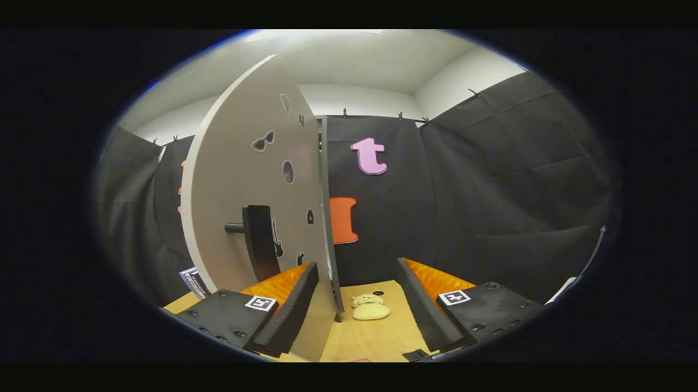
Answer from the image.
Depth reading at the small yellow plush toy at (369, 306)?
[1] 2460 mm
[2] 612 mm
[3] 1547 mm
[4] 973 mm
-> [2]
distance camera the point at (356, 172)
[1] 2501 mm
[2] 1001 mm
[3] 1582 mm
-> [2]
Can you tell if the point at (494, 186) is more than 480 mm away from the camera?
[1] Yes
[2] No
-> [1]
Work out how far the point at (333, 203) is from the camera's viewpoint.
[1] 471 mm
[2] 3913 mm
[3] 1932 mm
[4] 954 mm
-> [4]
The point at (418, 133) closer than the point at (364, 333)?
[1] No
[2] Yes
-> [1]
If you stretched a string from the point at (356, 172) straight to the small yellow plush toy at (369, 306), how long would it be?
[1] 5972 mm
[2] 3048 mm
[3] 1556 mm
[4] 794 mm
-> [4]
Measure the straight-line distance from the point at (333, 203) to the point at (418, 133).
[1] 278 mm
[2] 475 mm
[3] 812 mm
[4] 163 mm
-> [3]
